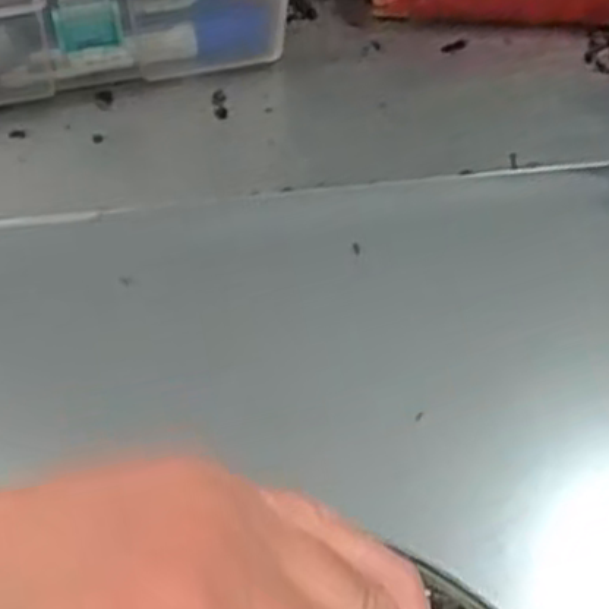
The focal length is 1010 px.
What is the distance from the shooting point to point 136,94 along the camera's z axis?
453mm

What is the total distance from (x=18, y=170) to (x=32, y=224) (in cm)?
3.3

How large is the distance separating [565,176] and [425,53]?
0.299ft

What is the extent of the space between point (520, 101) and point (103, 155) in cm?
18.8

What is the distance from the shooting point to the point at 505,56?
0.466 m

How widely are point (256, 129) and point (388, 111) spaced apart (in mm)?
60

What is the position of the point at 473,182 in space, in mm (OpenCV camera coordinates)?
(71, -52, 426)

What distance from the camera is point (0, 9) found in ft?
1.276

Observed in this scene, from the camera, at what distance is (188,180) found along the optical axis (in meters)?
0.428

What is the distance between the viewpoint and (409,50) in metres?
0.466

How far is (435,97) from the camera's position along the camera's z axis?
45.3 centimetres

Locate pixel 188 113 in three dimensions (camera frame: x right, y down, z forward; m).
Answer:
(-0.052, -0.086, 0.447)

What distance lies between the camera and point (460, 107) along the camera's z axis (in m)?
0.449

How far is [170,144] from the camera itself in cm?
43.9

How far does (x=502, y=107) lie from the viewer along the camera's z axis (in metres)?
0.449

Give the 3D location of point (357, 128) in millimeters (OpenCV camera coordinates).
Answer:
(23, -78, 439)

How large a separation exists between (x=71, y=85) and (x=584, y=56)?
0.237m
